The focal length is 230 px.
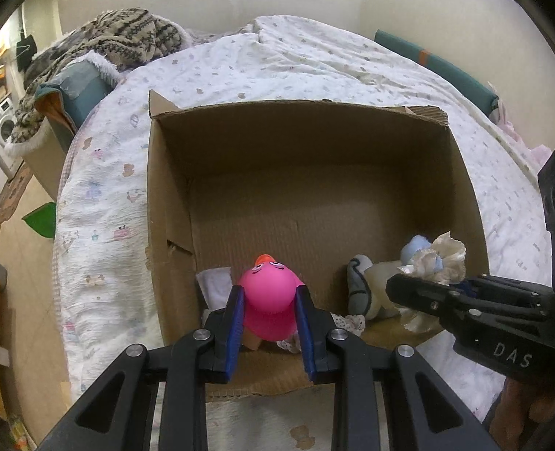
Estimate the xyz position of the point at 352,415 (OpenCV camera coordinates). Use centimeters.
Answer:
(2.0, 5.0, 4.1)

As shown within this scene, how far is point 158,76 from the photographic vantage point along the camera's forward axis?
0.453m

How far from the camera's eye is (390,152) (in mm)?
231

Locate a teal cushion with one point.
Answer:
(78, 90)

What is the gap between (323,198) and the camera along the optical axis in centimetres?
24.0

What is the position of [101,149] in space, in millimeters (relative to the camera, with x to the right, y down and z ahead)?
(-271, -122, 256)

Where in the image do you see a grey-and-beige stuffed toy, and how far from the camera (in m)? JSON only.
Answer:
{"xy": [364, 287], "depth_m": 0.187}

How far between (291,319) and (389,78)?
0.893 metres

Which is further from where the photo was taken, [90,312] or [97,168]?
[97,168]

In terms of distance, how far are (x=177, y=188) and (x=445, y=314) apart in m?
0.207

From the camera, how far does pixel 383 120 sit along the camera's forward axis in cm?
16.8

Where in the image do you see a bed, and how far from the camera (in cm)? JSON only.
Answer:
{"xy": [101, 239], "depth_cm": 20.8}

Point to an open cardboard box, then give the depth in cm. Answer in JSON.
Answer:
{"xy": [170, 188], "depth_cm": 15.2}

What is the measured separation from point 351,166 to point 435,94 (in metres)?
0.812

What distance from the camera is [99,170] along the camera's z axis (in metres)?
0.246

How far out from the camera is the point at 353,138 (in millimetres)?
196

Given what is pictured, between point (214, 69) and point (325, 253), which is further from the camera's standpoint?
point (214, 69)

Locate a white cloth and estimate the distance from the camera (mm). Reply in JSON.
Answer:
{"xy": [214, 283], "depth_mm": 179}

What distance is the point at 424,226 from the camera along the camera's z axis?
24.3 centimetres

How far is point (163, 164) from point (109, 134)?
0.869 feet

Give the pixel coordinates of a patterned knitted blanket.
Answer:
[126,34]

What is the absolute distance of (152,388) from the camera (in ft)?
0.184

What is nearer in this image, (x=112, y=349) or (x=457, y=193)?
(x=112, y=349)
